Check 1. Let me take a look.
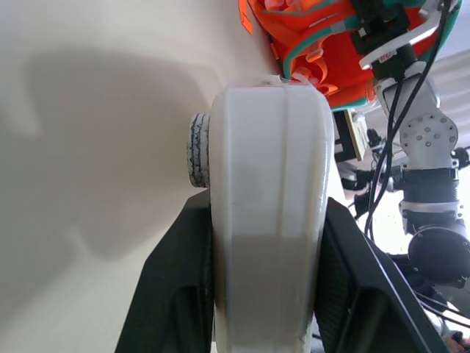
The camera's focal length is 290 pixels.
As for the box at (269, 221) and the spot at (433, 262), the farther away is the spot at (433, 262).
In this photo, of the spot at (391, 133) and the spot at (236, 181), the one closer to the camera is the spot at (236, 181).
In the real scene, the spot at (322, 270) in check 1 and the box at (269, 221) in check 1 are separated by 1.9 cm, point to point.
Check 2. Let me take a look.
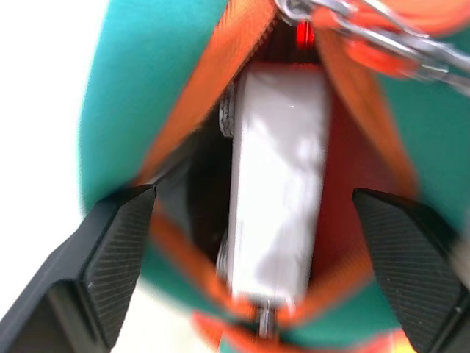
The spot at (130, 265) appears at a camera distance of 7.8 cm.
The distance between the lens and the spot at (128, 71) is 6.9 cm.
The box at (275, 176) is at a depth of 9.3 cm.
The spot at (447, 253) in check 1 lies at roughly 32.1 cm from the camera.
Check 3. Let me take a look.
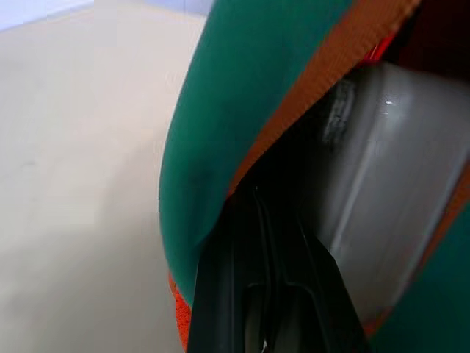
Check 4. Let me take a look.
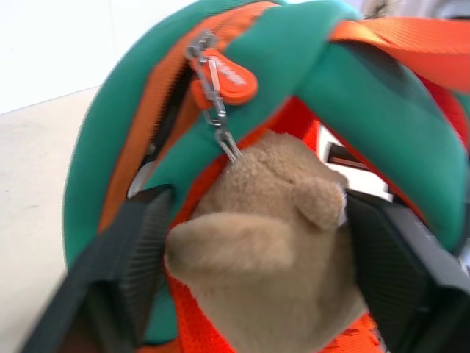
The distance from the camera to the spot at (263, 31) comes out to 10.5 cm.
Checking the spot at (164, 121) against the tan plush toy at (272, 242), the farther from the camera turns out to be the spot at (164, 121).
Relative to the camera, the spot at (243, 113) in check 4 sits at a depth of 9.5 cm.
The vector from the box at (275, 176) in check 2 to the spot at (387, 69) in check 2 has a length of 4.3 cm.
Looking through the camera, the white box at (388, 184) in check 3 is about 6.8 cm away.
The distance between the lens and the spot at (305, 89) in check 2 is 8.7 cm.
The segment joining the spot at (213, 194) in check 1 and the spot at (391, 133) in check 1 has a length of 32.0 cm.
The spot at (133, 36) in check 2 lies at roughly 6.6 cm from the camera.
